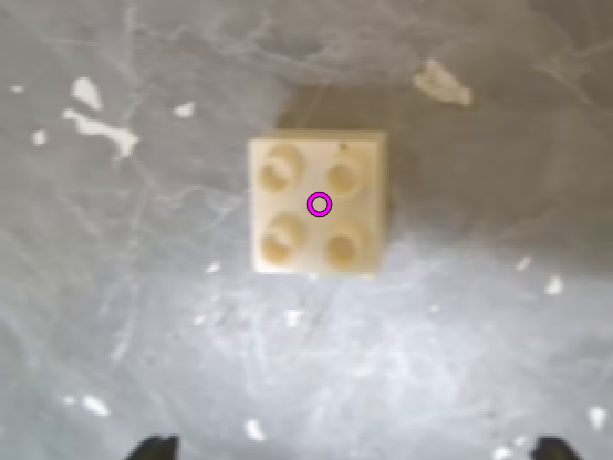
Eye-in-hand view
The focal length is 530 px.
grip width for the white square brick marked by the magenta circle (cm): 3.3
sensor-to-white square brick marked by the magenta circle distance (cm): 12.9
